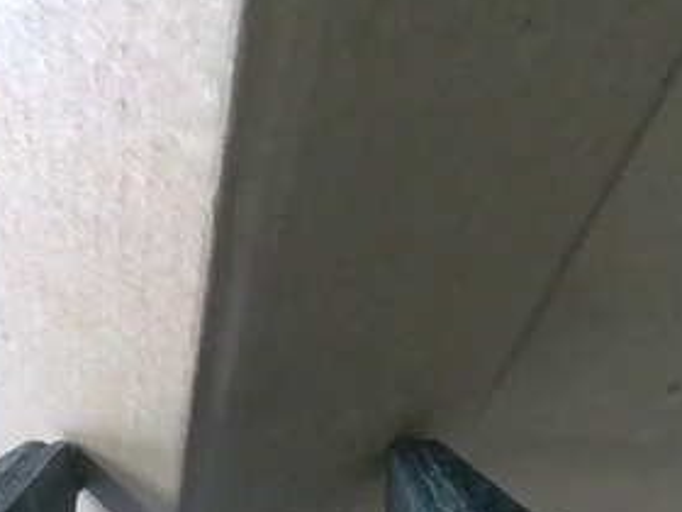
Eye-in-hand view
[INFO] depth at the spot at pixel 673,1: 10.5 cm
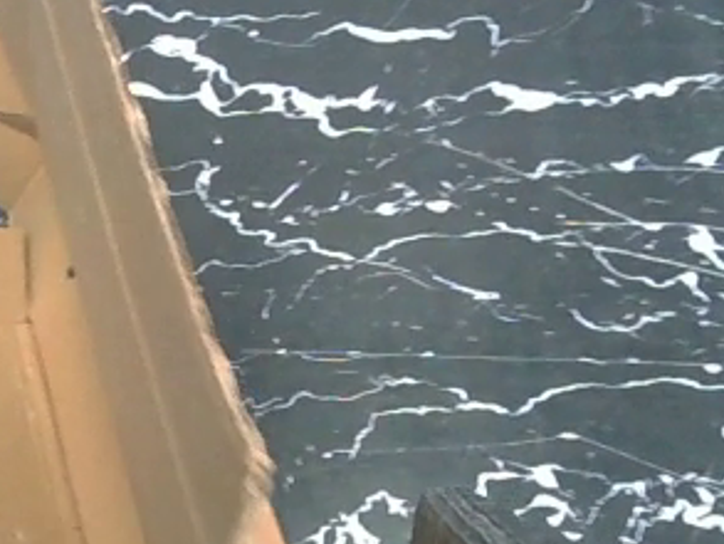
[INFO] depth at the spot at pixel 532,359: 40.8 cm
